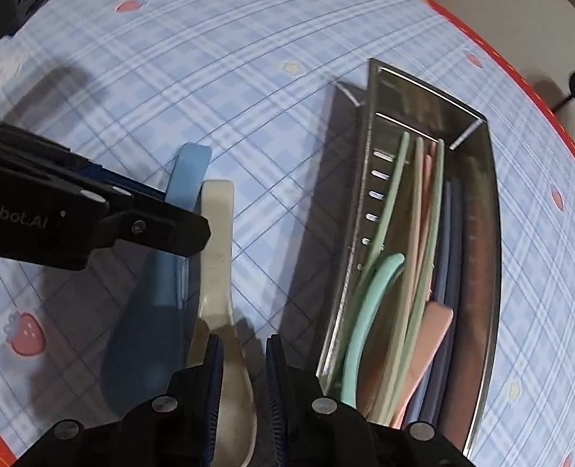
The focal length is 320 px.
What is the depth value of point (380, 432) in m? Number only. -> 0.073
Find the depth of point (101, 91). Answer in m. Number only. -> 0.184
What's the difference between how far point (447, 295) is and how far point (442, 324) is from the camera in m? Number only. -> 0.023
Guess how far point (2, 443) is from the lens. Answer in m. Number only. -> 0.097
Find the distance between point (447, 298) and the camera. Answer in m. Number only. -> 0.175
